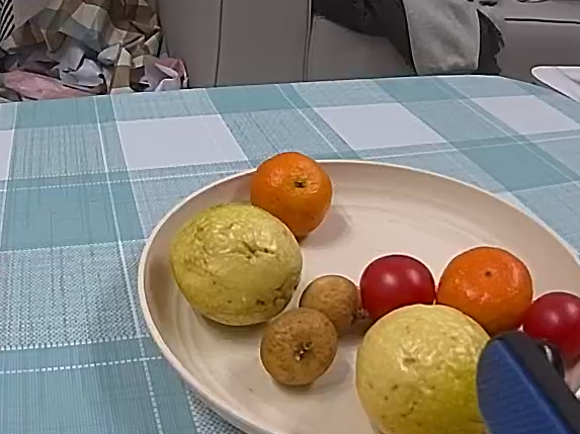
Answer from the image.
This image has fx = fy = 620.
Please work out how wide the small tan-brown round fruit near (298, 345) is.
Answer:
0.028 meters
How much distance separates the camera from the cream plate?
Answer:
0.327 meters
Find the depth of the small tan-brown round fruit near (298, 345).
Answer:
0.210 meters
